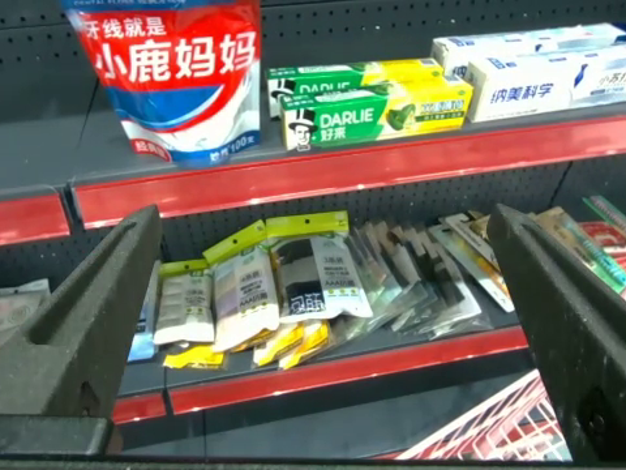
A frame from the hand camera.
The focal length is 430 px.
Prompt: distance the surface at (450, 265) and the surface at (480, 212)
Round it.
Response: 22 cm.

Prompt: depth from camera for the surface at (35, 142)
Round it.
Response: 43 cm.

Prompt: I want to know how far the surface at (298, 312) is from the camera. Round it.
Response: 66 cm.

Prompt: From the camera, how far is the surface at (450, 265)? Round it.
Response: 82 cm.

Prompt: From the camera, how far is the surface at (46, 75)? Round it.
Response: 55 cm.

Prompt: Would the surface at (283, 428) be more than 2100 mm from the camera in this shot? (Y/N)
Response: N.

